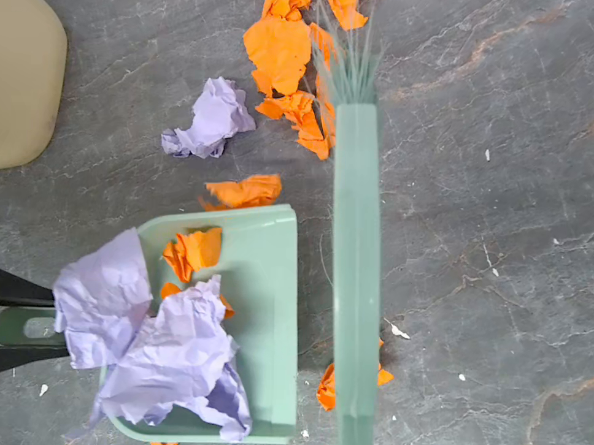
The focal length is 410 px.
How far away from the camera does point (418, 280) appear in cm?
30.9

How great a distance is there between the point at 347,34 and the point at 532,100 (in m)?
0.174

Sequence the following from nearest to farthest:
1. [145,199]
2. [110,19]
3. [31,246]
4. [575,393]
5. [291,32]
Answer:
[575,393], [291,32], [145,199], [31,246], [110,19]

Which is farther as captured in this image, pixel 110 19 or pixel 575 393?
pixel 110 19

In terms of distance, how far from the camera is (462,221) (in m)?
0.310

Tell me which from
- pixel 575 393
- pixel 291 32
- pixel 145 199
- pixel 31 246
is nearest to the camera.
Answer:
pixel 575 393

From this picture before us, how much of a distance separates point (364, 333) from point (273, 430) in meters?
0.205

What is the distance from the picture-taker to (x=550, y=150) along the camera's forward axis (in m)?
0.301

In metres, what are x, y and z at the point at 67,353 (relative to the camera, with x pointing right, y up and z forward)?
(-0.146, -0.081, 0.283)

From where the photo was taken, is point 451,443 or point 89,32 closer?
point 451,443

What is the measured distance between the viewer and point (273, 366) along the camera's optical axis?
0.273m

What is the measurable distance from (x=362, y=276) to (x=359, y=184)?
1.8cm

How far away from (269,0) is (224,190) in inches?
7.20

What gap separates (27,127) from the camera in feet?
1.496

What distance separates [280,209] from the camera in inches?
11.57

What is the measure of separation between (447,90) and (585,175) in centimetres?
12.7

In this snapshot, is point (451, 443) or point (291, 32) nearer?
point (451, 443)

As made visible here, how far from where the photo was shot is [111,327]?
28.2 cm

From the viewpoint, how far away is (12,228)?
46.9cm

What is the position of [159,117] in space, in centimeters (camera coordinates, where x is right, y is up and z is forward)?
(-13.1, 9.4, 44.3)

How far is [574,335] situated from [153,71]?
449 millimetres

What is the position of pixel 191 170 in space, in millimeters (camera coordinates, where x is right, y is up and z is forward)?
(-96, 43, 413)

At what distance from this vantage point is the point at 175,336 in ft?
0.863
